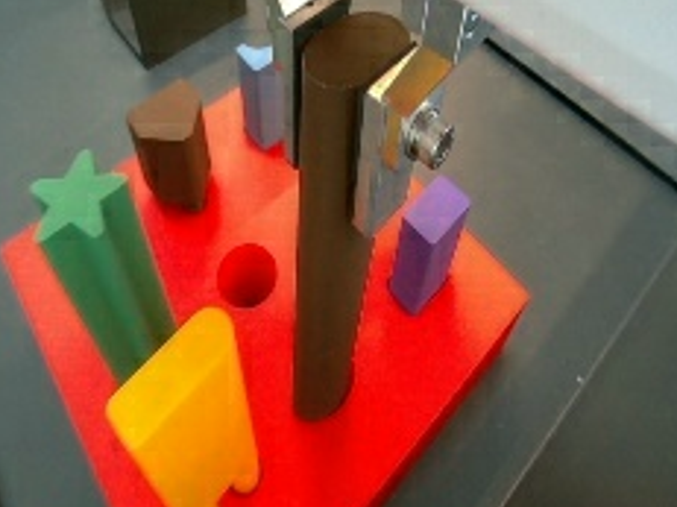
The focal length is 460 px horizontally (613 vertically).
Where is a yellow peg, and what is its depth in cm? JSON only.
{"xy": [189, 423], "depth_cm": 14.2}
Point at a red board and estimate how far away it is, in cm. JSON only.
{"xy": [388, 402], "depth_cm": 23.9}
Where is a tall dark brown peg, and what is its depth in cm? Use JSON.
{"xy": [329, 227], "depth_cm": 15.1}
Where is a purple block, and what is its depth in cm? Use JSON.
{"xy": [429, 241], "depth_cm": 22.3}
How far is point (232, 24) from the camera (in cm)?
47.5
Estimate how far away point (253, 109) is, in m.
0.305
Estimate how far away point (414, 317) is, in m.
0.262
